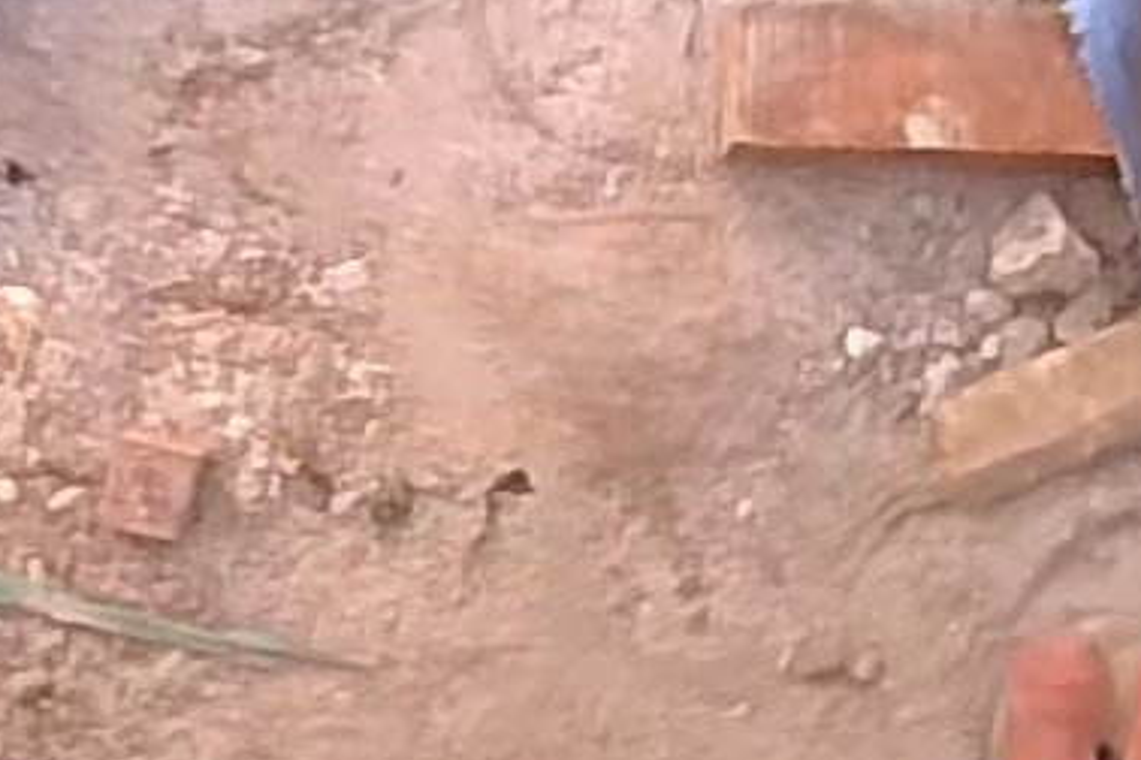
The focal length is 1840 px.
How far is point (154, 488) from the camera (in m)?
0.616
